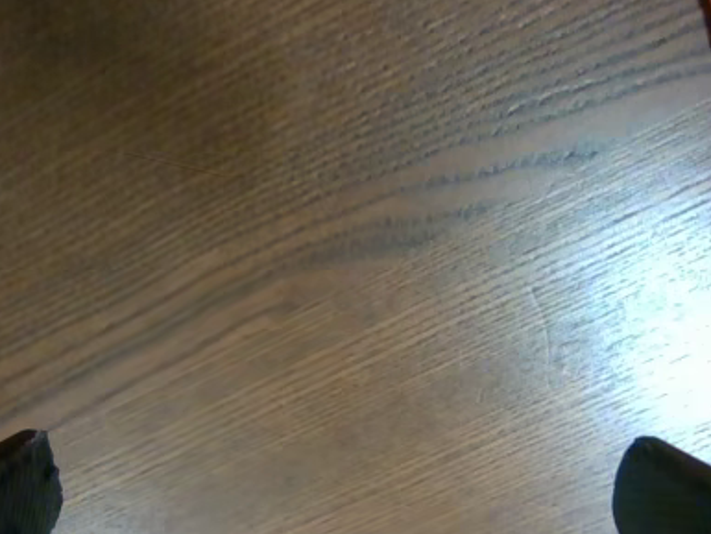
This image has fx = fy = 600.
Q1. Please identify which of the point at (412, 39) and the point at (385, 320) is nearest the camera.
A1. It looks like the point at (412, 39) is nearer.

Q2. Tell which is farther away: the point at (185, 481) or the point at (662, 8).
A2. The point at (185, 481) is farther.

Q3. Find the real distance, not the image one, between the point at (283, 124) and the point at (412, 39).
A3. I'd say 1.6 inches.

